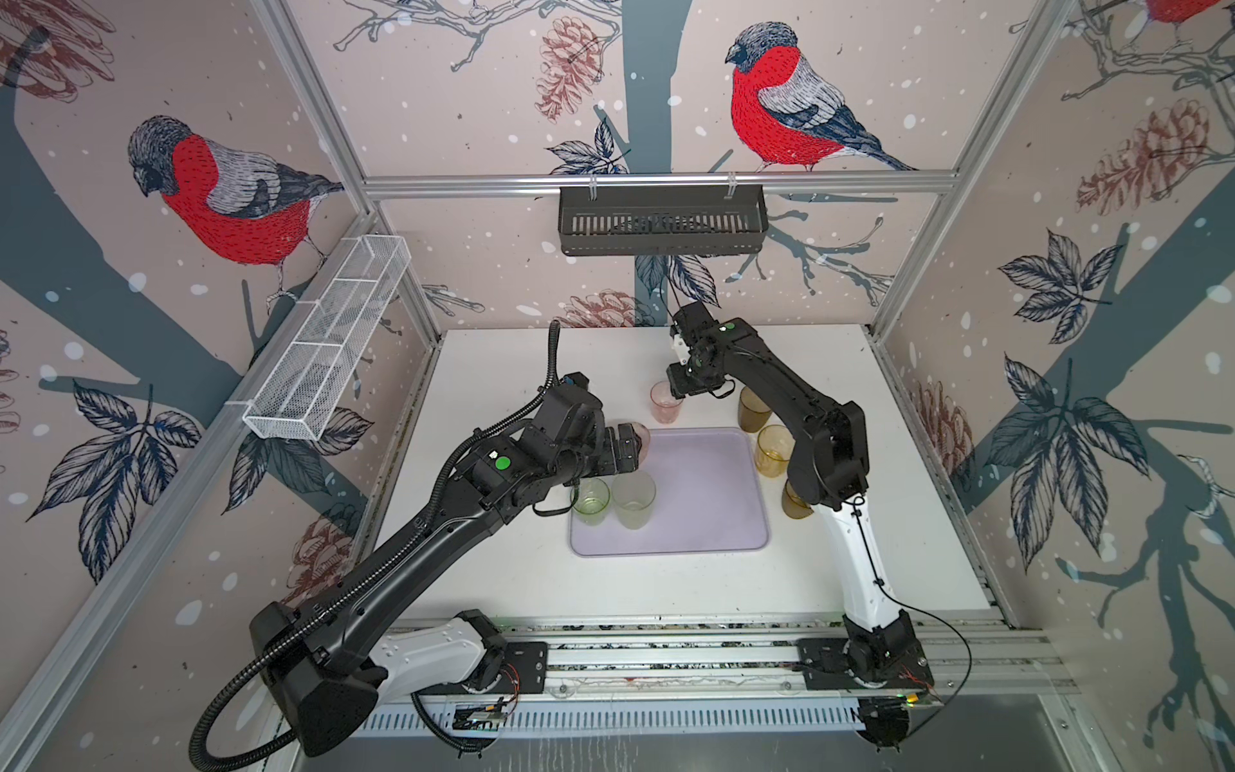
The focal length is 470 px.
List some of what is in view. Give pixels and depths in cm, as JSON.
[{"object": "black hanging wire basket", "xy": [615, 221], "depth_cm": 107.5}, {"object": "white wire mesh shelf", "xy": [295, 402], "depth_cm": 70.4}, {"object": "aluminium back crossbar", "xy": [937, 183], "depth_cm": 92.6}, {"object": "aluminium front rail", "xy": [994, 657], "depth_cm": 76.7}]
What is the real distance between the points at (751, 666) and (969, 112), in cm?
104.4
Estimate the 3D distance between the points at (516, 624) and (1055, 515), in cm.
89.9
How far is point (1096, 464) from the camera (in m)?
0.670
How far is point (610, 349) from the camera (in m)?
1.235
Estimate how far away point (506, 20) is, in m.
0.768
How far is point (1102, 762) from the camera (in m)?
0.677
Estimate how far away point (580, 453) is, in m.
0.600
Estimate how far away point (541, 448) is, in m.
0.530
